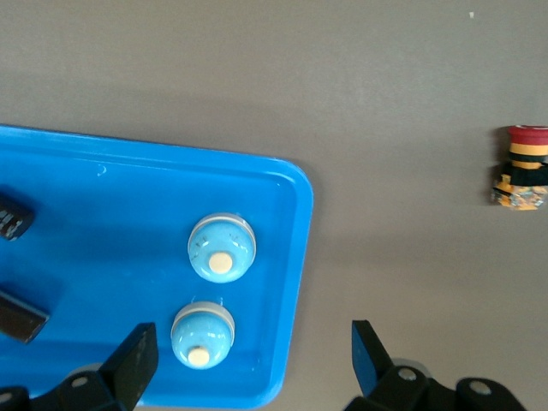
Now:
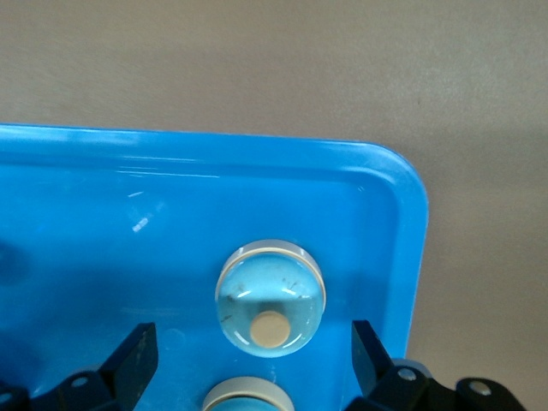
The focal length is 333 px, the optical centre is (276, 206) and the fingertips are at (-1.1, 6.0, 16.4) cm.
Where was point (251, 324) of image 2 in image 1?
[209, 259]
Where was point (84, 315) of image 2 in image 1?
[96, 257]
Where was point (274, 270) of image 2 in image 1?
[224, 229]
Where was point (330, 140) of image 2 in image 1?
[258, 156]
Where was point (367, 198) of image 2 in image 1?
[282, 190]
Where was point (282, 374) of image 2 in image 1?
[228, 299]
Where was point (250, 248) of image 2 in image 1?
[210, 217]
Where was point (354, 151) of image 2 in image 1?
[271, 163]
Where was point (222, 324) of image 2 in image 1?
[191, 261]
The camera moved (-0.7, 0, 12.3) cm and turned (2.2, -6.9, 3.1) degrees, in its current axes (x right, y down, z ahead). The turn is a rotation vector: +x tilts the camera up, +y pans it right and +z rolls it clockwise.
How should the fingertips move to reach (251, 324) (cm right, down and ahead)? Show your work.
Match in image 1: (209, 259)
Lens distortion: small
Without the rotation = (209, 259) rotated by (-2.2, 6.9, -3.1) degrees = (253, 274)
Disparity in y = 274 − 324 = -50 px
Pixels from centre = 274 − 206 = 68 px
Depth = (focal length × move down − pixels from centre × move ahead) / disparity = (333 × 0 − 68 × 12.3) / (-50) = (0 − 836.4) / (-50) = -836.4 / (-50) = 16.7 cm
Right of the camera = (x − centre x) × depth / focal length = (251 − 276) × 16.7 / 333 = -1.3 cm
Down from the camera = (y − centre y) × depth / focal length = (324 − 206) × 16.7 / 333 = 5.9 cm
Offset = (right, down, depth) − fingertips = (-1.3, 5.9, 16.7) − (-1.1, 6.0, 16.4) = (-0.2, -0.1, 0.3) cm
Would closing now pinch that exact spot? yes
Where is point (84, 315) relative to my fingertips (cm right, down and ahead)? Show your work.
Match in image 1: (96, 257)
Lens distortion: small
Without the rotation = (96, 257) rotated by (-2.2, 6.9, -3.1) degrees = (147, 275)
Disparity in x = 147 − 84 = 63 px
Pixels from centre = 147 − 276 = -129 px
Depth = (focal length × move right − pixels from centre × move ahead) / disparity = (333 × (-0.7) − (-129) × 12.3) / 63 = (-233.1 − (-1586.7)) / 63 = 1353.6 / 63 = 21.5 cm
Right of the camera ≈ -12.5 cm
Down from the camera ≈ 7.2 cm
Offset = (right, down, depth) − fingertips = (-12.5, 7.2, 21.5) − (-1.1, 6.0, 16.4) = (-11.4, 1.2, 5.1) cm
Would closing now pinch that exact spot? no
